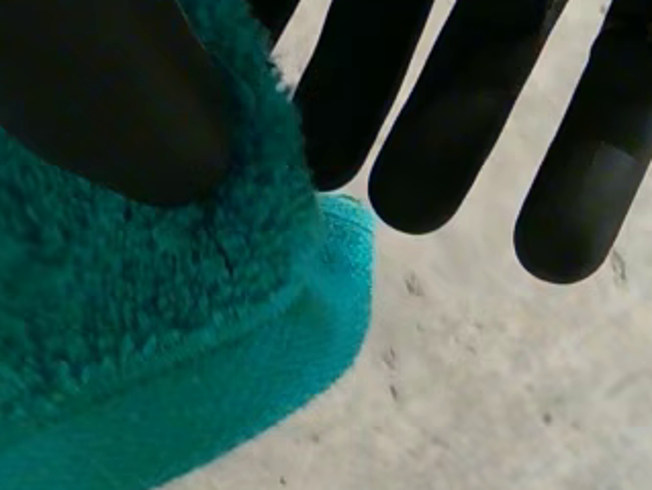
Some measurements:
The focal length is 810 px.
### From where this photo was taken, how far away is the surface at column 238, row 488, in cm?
54.4 cm

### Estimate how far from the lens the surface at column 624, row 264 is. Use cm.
65.1 cm

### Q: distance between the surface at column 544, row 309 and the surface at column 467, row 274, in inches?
2.7 in

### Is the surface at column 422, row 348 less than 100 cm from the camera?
yes

